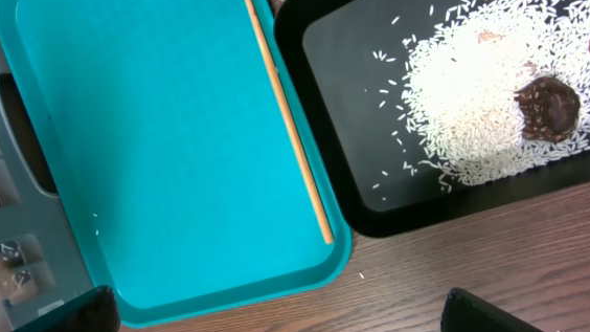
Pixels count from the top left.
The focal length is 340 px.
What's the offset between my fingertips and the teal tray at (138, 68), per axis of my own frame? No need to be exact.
The fingertips need to go 14 cm to the left, 3 cm up and 28 cm forward.
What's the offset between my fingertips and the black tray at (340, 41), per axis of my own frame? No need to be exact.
The fingertips need to go 5 cm to the right, 6 cm up and 22 cm forward.
